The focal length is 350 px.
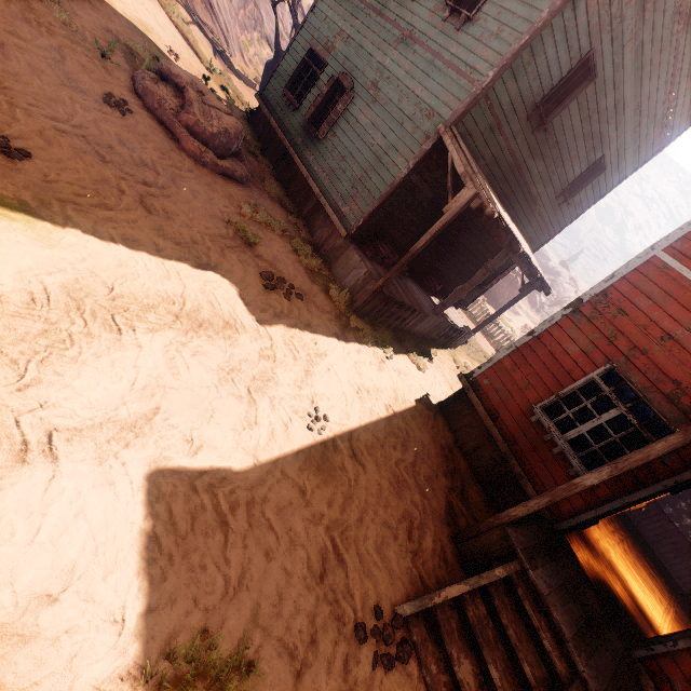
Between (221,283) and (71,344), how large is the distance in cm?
249

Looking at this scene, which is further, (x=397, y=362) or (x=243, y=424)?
(x=397, y=362)

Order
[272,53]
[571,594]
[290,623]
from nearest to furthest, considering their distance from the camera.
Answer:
[290,623] → [571,594] → [272,53]

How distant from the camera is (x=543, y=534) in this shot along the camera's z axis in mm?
5363

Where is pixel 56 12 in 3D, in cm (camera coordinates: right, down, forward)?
(-569, -656, 680)

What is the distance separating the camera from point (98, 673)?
2.02 metres

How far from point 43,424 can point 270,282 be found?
4.36 m

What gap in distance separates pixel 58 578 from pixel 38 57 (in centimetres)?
803

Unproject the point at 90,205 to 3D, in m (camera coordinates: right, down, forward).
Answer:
(-3.35, -1.84, 4.54)

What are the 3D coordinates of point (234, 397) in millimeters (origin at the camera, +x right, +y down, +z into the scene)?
(-1303, 616, 4066)

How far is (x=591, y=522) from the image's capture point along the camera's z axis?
5578 mm

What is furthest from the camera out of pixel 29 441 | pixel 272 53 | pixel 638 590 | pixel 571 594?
pixel 272 53

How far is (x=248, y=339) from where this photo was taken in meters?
4.96

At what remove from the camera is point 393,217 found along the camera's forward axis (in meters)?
8.84

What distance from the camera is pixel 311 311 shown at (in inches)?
269

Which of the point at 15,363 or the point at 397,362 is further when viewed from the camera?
the point at 397,362

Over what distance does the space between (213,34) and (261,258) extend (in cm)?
1780

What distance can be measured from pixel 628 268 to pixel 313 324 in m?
5.77

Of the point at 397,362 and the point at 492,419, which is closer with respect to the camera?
the point at 492,419

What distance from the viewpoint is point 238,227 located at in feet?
22.9

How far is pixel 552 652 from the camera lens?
3.89 metres

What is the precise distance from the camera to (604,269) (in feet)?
260

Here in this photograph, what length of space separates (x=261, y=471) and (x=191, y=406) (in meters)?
1.00
